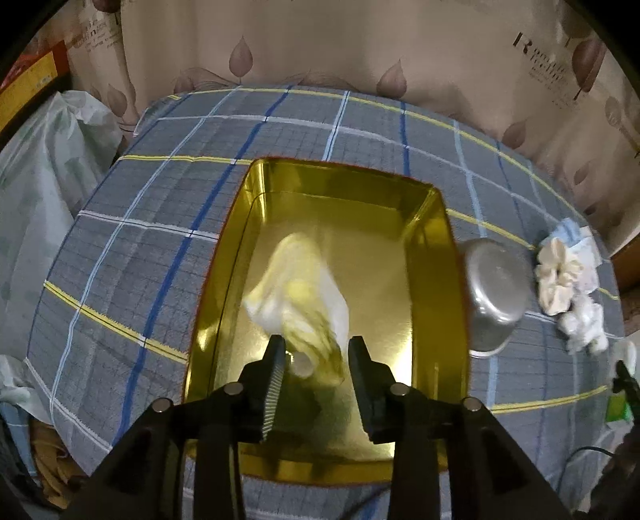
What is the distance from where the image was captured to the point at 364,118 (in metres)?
0.32

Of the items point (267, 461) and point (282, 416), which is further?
point (282, 416)

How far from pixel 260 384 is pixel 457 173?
360 millimetres

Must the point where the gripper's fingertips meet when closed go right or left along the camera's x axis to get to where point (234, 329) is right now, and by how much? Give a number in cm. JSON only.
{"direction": "left", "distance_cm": 6.2}

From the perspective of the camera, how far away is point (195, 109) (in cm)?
31.7

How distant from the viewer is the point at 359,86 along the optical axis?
1.104 feet

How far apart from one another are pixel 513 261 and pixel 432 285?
0.10m

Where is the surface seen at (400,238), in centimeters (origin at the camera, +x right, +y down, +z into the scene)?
(8.2, -3.7, 22.6)

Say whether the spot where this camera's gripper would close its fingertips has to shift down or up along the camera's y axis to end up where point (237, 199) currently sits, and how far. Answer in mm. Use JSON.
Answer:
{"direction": "up", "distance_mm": 93}

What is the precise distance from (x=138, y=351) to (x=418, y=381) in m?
0.23

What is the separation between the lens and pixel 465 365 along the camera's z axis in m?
0.13

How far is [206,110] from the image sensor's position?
1.028 feet

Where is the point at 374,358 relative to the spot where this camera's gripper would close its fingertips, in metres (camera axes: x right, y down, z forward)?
(0.046, 0.029, 0.048)

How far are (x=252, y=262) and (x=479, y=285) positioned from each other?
0.630ft

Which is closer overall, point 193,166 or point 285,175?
point 285,175

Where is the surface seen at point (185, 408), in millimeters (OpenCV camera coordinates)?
(-48, 49, 72)

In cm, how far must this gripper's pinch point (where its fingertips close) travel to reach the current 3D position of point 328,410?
7.0

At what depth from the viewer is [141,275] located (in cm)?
18.8

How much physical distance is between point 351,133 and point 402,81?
0.17m

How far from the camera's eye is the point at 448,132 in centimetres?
33.1

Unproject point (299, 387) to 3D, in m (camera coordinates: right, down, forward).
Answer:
(-0.012, 0.081, 0.165)

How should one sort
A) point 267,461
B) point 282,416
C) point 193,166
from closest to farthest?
point 267,461, point 282,416, point 193,166

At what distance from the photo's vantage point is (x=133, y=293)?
180 mm

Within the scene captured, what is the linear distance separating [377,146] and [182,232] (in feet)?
0.86

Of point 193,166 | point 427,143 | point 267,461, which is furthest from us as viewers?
point 427,143

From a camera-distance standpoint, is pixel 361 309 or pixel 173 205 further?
pixel 173 205

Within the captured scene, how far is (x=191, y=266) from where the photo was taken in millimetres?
197
